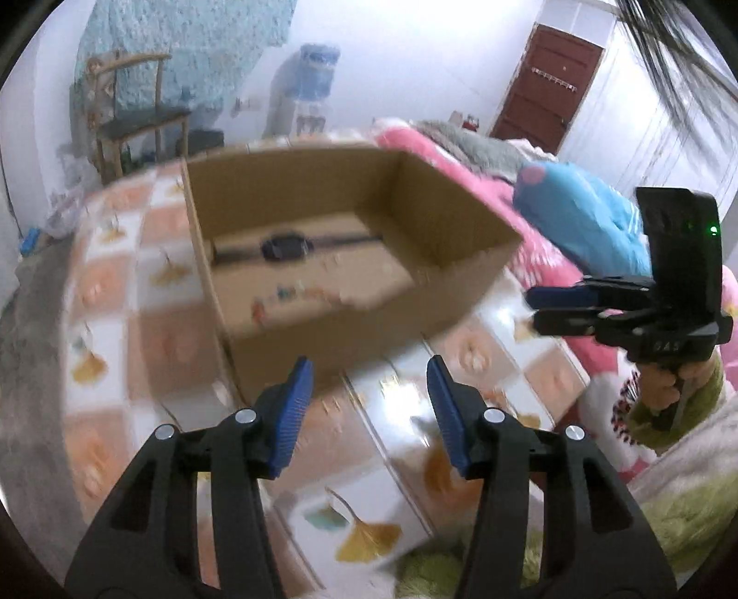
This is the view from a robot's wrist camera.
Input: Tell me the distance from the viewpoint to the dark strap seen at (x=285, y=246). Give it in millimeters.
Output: Maybe 303 millimetres.
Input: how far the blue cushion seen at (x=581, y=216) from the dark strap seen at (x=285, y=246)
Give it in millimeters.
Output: It's about 573 millimetres.
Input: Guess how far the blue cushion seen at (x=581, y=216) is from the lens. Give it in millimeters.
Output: About 455 millimetres from the camera.
